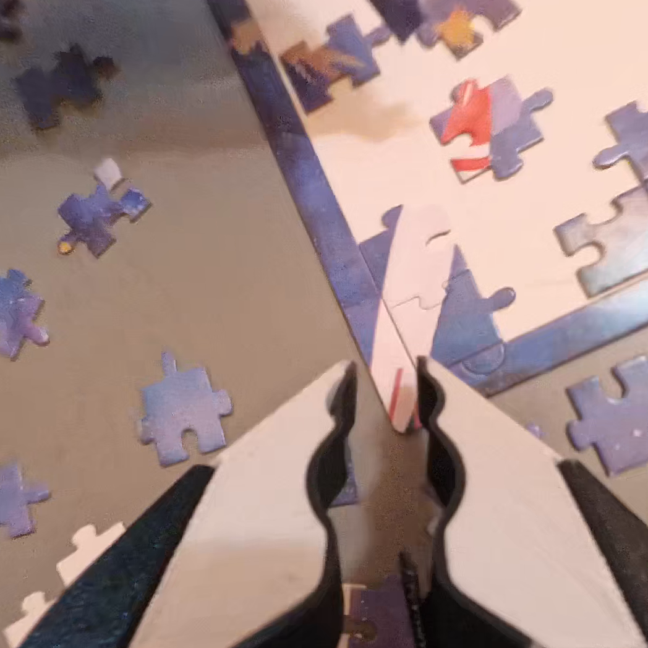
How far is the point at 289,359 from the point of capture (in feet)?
0.61

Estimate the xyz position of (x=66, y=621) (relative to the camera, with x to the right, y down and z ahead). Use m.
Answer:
(-0.034, 0.041, 0.066)

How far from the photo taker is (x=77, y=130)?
0.770 feet

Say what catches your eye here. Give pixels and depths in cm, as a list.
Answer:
- grey table [198,181]: 21.3 cm
- puzzle tray [314,181]: 19.8 cm

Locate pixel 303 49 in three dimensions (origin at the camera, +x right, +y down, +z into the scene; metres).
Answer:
(-0.004, -0.099, 0.213)

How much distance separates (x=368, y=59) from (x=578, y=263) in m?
0.11

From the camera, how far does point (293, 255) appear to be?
19.4 cm

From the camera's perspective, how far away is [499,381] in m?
0.16

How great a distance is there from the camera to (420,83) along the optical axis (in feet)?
0.64

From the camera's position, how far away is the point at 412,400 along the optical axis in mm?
167

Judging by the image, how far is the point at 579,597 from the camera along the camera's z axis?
2.31 inches

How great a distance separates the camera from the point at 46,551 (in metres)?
0.19
